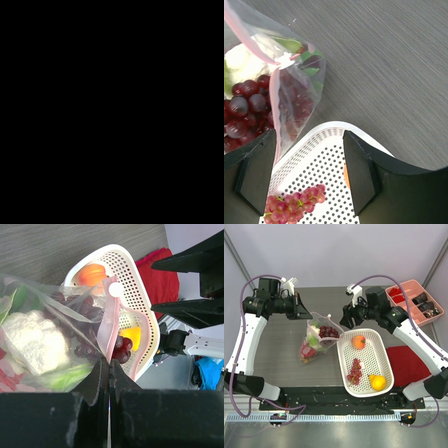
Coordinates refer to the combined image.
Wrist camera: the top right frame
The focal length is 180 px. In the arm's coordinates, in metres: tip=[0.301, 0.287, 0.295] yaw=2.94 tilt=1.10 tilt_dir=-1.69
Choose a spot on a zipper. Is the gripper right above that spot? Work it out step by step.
Zipper: at (251, 39)
Spot straight below the gripper: (330, 145)
Error right in the picture ~ -0.046 m
Error up in the picture ~ 0.077 m
Picture right, in the arm's axes = (cos(yaw), sin(yaw)) = (cos(2.94), sin(2.94)) = (-0.980, 0.200)
Picture up, in the arm's axes = (-sin(yaw), cos(yaw)) = (-0.200, -0.980)
Move = error right * picture right + error up * picture up = -0.046 * (-0.980, 0.200) + 0.077 * (-0.200, -0.980) = (0.030, -0.085) m
New position = tip + move = (0.301, 0.287) + (0.030, -0.085) = (0.331, 0.202) m
Distance to move = sqrt(0.030**2 + (-0.085)**2) = 0.090 m
Lined up (within 0.02 m)? 0.090 >= 0.02, so no
